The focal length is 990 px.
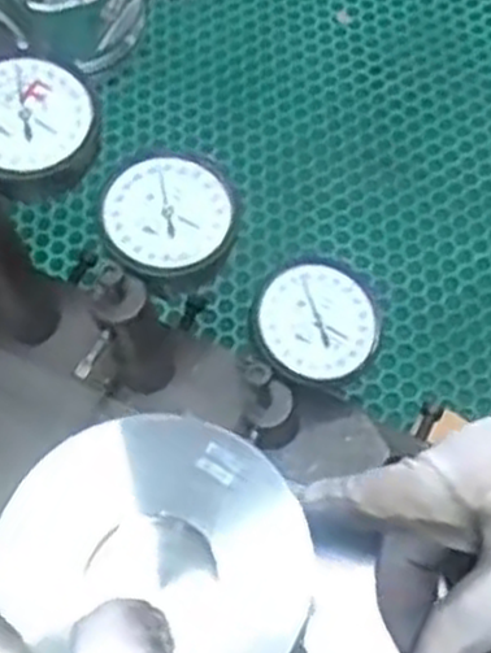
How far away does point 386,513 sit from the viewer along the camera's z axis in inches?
13.70

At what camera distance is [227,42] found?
2.362 ft

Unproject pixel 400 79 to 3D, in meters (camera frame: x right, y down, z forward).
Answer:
(0.110, -0.174, 0.699)

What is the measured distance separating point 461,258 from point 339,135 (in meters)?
0.123

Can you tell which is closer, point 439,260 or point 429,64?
point 439,260

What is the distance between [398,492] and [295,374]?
0.076 m

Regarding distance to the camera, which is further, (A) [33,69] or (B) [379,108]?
(B) [379,108]

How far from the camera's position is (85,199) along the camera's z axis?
654 mm

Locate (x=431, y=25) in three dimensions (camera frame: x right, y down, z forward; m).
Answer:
(0.137, -0.222, 0.730)

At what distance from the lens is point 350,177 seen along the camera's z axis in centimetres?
65.6

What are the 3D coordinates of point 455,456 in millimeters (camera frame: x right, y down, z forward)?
(72, 45, 342)

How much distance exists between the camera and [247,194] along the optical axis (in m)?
0.653

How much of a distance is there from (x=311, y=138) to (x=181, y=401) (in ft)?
0.966

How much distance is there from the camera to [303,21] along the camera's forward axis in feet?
2.400

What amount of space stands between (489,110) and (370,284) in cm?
16.8

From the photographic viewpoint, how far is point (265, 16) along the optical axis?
0.735 metres

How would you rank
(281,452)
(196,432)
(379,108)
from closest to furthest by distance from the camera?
(196,432) < (281,452) < (379,108)

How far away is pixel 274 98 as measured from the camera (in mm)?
692

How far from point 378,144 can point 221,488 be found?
16.00 inches

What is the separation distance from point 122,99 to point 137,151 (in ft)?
0.162

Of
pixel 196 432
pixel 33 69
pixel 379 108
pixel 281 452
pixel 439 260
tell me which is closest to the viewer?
pixel 196 432

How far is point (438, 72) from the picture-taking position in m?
0.704

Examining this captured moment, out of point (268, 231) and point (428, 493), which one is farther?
point (268, 231)
